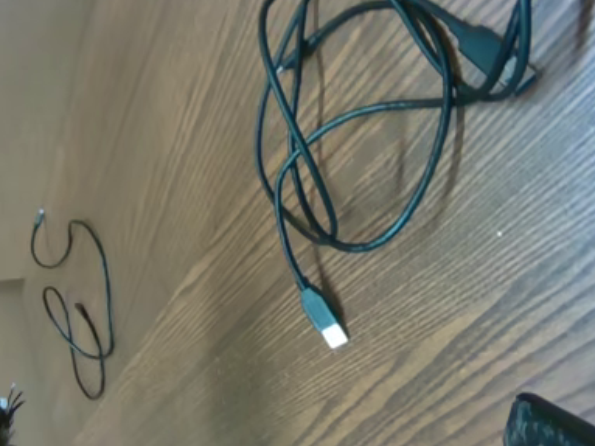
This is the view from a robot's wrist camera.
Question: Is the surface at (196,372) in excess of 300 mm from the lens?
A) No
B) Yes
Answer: B) Yes

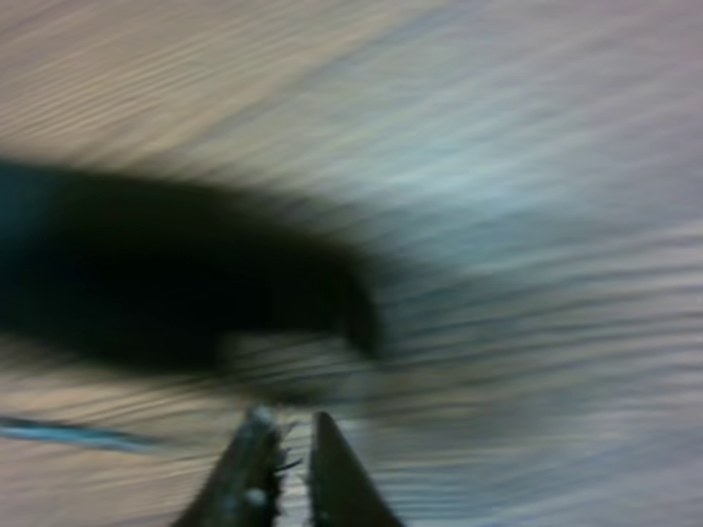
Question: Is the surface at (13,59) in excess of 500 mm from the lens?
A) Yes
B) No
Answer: B) No

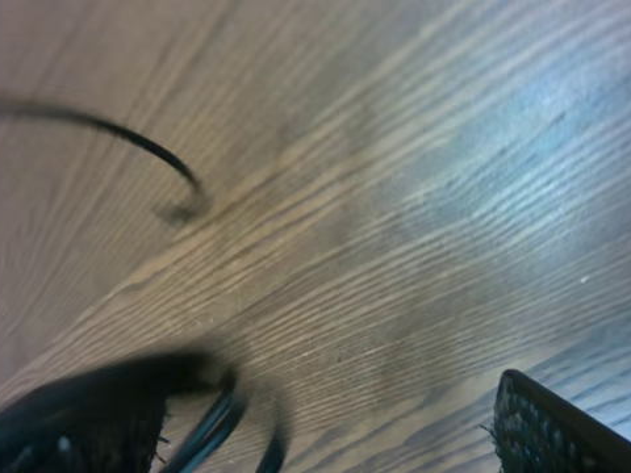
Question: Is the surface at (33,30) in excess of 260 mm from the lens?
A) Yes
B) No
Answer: A) Yes

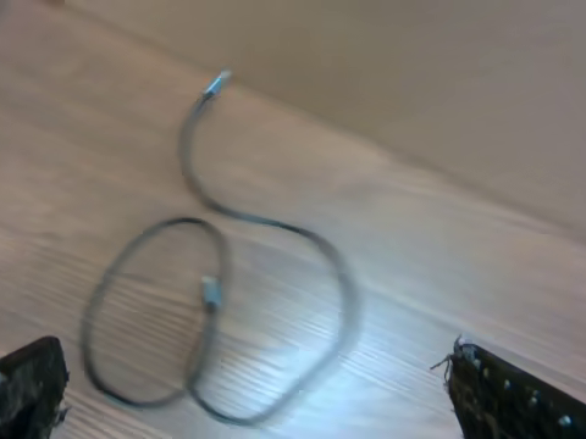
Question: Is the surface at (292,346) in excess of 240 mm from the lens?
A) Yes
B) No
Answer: A) Yes

